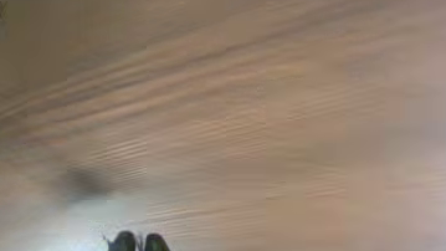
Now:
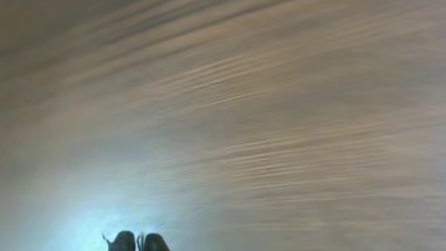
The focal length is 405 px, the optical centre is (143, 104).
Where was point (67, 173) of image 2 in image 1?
[79, 225]
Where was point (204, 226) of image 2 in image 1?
out of view
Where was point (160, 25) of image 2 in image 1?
[198, 63]
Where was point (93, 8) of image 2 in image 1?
[121, 46]
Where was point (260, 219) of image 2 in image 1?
out of view
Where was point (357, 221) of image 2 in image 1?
out of view
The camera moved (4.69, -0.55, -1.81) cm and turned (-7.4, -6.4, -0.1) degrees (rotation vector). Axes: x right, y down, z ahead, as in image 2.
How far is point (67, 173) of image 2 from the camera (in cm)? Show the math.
Match in image 1: (79, 225)
Lens distortion: small
Corrected for the turn = (79, 225) rotated by (7.4, 6.4, 0.1) degrees = (126, 169)
Shift in x = 126 − 67 = 59 px
Pixels from centre = 126 − 143 = -17 px
Depth = (focal length × move right − pixels from centre × move ahead) ÷ shift = (405 × 4.69 − (-17) × (-1.81)) ÷ 59 = (1899.45 − 30.77) ÷ 59 = 1868.68 ÷ 59 = 31.7 cm
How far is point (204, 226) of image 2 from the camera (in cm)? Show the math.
Match in image 1: out of view, so can't triangulate
Depth by eye ≈ 26.1 cm
